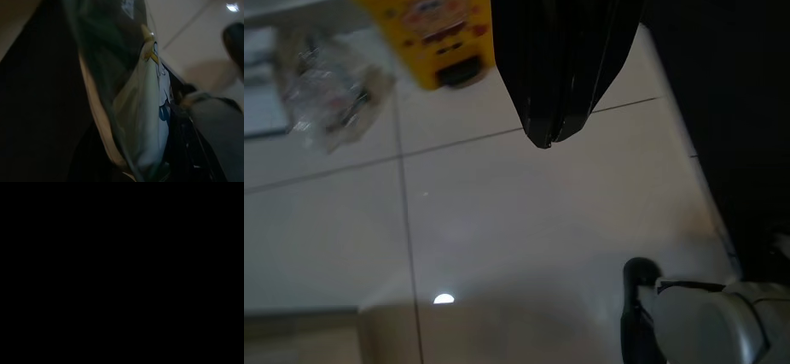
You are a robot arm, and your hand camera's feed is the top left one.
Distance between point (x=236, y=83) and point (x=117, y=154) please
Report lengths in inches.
Roughly 22.6 inches.
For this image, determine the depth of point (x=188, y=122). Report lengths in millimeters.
Roughly 77 millimeters.
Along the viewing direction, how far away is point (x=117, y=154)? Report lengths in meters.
Roughly 0.066 meters.
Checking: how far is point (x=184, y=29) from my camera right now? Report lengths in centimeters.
Roughly 51.6 centimeters.
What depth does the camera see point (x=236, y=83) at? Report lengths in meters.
Roughly 0.533 meters.
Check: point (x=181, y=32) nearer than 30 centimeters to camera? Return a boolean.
False
